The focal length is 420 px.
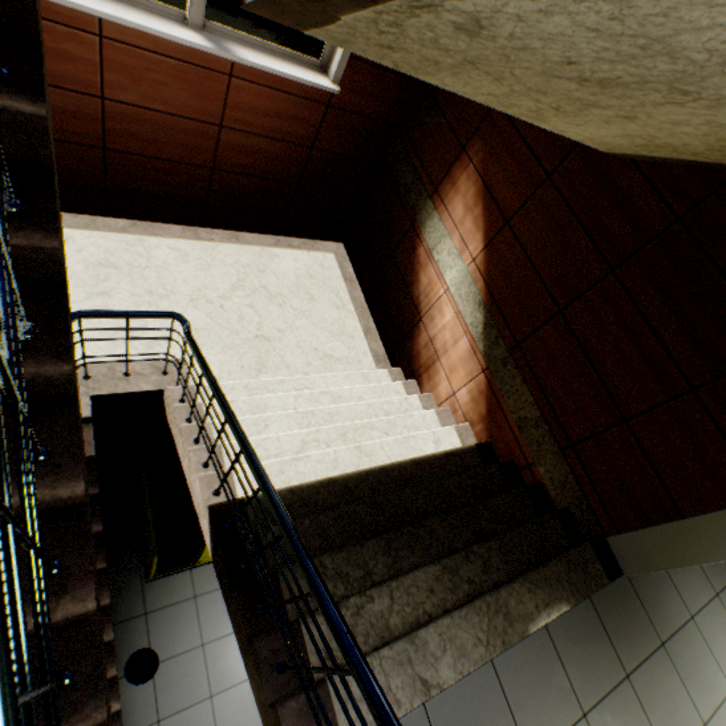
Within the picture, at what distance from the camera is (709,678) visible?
2931 mm

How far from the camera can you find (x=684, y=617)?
314 cm

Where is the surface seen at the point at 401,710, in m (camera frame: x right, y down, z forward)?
(0.19, 1.71, 2.01)

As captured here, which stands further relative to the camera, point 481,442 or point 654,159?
point 481,442

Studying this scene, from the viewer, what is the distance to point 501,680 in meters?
2.29

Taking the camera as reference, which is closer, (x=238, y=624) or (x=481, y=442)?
(x=238, y=624)

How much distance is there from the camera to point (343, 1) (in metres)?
1.33

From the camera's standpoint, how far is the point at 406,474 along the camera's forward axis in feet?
11.7

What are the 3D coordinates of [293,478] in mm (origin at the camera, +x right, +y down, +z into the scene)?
(-535, 914, 3320)

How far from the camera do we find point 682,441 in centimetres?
277

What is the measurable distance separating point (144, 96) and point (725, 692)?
22.1ft

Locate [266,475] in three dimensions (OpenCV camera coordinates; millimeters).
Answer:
(-475, 563, 2098)

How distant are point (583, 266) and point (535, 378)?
101 cm

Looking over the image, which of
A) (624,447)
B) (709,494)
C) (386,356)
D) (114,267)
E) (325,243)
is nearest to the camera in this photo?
(709,494)

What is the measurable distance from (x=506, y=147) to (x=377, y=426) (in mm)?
2825

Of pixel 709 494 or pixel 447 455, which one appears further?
pixel 447 455

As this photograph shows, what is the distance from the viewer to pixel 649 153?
2591 millimetres

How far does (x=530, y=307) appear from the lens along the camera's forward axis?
3.74m

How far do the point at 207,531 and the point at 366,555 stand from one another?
1101 mm

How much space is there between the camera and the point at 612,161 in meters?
3.09

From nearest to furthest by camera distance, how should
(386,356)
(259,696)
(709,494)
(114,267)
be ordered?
(259,696)
(709,494)
(114,267)
(386,356)

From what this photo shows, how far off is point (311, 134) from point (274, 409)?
9.99ft

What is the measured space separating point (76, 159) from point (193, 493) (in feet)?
11.3
